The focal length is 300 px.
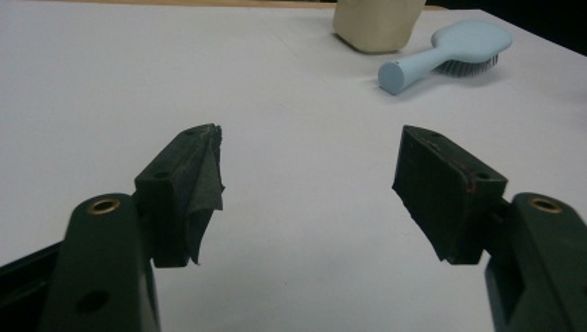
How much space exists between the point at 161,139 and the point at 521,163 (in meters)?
0.275

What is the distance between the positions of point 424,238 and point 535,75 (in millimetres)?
392

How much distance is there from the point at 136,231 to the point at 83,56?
0.260 meters

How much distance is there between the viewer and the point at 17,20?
281 millimetres

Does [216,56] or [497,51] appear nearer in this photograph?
[216,56]

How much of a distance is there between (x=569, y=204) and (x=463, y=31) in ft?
0.758

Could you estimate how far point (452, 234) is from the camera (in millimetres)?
82

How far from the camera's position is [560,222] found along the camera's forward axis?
0.211 ft

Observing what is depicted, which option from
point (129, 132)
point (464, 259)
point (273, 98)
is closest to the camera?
point (464, 259)

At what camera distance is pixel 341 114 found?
252 mm

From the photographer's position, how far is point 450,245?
0.082 meters

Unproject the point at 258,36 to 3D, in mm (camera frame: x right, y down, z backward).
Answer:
(-40, -150, -348)

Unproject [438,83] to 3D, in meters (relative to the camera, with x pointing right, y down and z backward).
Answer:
(0.162, -0.091, -0.331)

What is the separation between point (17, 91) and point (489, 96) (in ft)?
1.402

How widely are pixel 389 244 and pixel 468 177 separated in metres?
0.095

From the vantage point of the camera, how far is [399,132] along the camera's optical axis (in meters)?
0.246

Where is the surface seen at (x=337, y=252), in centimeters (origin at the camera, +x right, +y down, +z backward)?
(2.3, 4.4, -15.3)

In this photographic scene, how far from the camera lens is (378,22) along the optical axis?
0.328 meters

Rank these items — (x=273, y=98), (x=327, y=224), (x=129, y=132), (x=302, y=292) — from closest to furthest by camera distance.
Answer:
(x=302, y=292), (x=327, y=224), (x=129, y=132), (x=273, y=98)

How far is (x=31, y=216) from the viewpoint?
0.138 m

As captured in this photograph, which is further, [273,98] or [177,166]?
[273,98]

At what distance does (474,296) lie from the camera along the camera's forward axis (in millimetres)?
147

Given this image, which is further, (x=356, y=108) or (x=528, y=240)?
(x=356, y=108)
